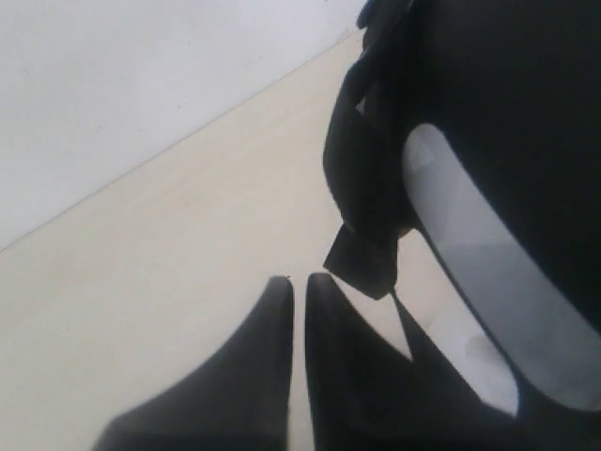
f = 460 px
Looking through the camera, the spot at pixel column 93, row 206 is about 54 centimeters away.
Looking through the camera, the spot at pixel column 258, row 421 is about 5 centimeters away.
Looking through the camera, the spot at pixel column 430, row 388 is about 7 centimeters away.
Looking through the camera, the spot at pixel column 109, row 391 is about 44 centimeters away.
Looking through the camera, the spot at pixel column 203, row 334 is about 45 centimeters away.
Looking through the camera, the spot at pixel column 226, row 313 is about 45 centimeters away.
